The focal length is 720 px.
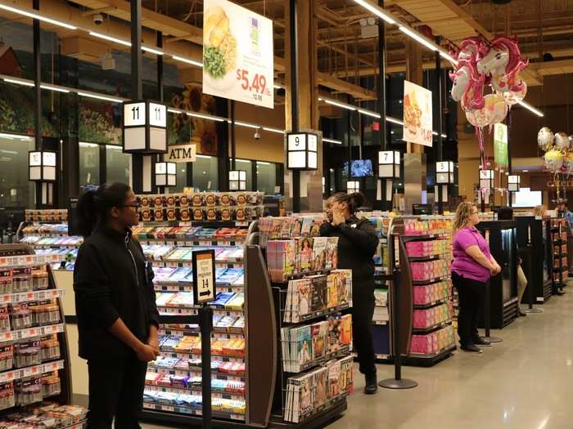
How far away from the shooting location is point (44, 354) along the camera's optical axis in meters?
3.77

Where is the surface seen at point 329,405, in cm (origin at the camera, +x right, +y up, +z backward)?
(33, -145, -547)

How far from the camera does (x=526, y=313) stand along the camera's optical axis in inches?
440

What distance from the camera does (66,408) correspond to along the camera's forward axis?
3779 millimetres

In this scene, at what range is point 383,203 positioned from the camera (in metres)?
14.8

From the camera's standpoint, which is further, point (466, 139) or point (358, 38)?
point (466, 139)

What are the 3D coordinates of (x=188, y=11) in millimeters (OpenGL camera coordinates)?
(-2299, 4789, -16969)

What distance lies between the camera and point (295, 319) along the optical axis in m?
5.07

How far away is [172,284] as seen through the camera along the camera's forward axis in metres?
5.60

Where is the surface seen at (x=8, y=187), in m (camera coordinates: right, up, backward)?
(-5.88, 0.57, -15.27)

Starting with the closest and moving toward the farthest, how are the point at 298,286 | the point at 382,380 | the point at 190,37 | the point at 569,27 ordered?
the point at 298,286 < the point at 382,380 < the point at 190,37 < the point at 569,27

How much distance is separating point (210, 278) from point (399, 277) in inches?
119

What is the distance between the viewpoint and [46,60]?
1581cm

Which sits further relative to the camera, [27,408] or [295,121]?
[295,121]

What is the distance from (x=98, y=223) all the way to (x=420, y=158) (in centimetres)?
1393

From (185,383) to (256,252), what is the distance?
1.22m

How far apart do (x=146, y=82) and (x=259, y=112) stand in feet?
20.2

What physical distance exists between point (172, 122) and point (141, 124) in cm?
1211

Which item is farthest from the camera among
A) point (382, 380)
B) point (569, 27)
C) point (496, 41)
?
point (569, 27)

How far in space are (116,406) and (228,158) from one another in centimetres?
1880

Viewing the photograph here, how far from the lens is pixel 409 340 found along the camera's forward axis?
7.43 metres

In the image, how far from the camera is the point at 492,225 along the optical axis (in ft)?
32.5

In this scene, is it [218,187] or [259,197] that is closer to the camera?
[259,197]
